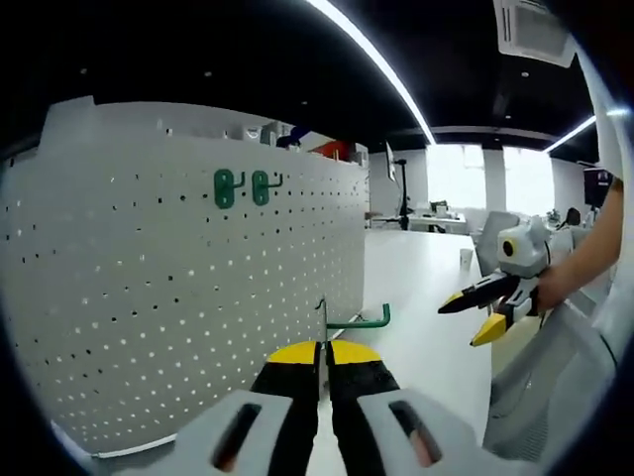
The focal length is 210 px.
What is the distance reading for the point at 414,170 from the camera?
5.031 m

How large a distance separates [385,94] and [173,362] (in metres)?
3.956

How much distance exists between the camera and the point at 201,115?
213.0cm

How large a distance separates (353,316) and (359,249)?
17.2 cm

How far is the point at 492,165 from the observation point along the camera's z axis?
377.5cm

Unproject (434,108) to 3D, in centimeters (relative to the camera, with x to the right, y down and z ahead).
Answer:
(232.8, -271.7, 314.6)

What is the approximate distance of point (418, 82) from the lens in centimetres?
236.5

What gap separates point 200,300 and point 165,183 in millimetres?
130

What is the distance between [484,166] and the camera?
3916mm

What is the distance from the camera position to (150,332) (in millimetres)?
149

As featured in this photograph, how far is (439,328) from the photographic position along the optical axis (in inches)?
16.48

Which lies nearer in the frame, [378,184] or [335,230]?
[335,230]

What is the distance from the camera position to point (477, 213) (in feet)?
13.649

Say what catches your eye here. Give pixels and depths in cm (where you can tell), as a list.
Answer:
- green hook [370,323]
- white perforated mounting plate [178,288]: 17.9 cm

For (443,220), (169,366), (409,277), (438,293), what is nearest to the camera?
(169,366)

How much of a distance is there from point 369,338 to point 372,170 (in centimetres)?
568.1

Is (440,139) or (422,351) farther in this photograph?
(440,139)

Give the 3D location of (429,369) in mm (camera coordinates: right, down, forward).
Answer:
(204, 236, 299)
